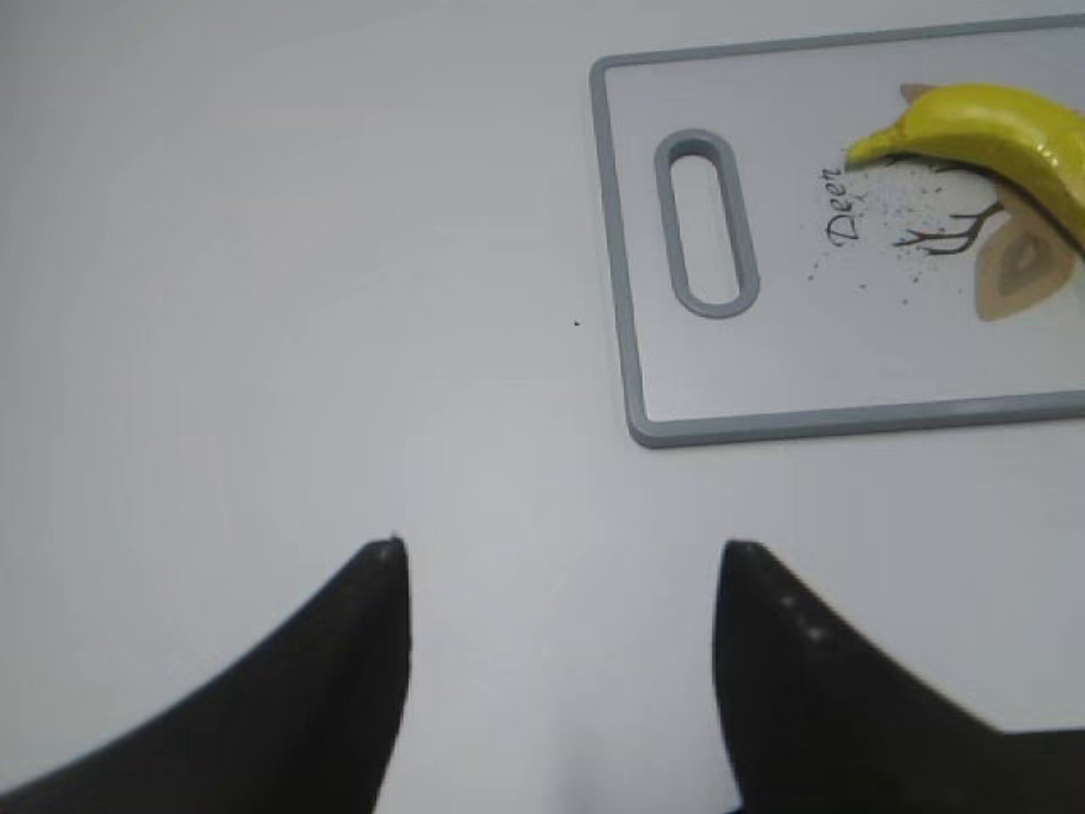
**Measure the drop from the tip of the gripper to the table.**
223 millimetres

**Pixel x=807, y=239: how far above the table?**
0 millimetres

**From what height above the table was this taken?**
345 millimetres

